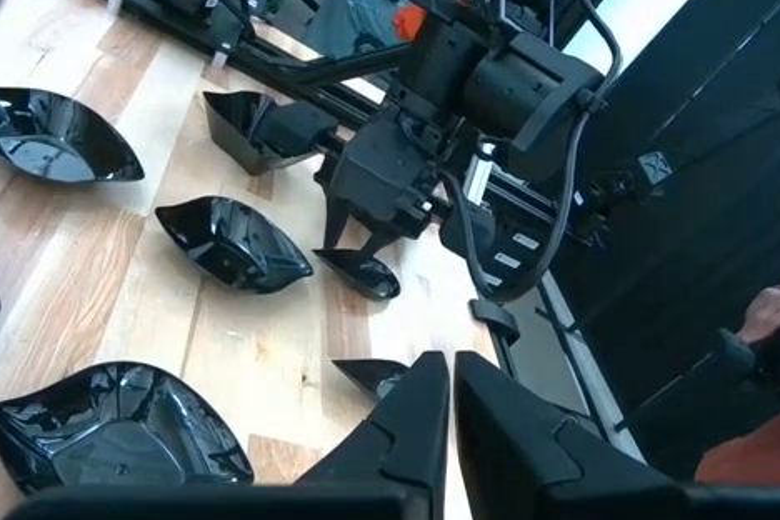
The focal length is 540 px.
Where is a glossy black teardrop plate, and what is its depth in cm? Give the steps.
Pixel: (227, 237)
Endpoints: (192, 200), (280, 288)
Size in the image = √((280 − 192)² + (288 − 200)²) = 124 px
Actual size ≈ 8.5 cm
Distance = focal length × actual size / size in the image = 540 × 8.5 / 124 = 37.0 cm
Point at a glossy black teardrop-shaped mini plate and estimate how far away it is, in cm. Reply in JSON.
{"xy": [120, 429], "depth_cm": 24.6}
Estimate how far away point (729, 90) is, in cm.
222.3
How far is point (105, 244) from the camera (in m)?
0.34
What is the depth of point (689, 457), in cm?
196.4
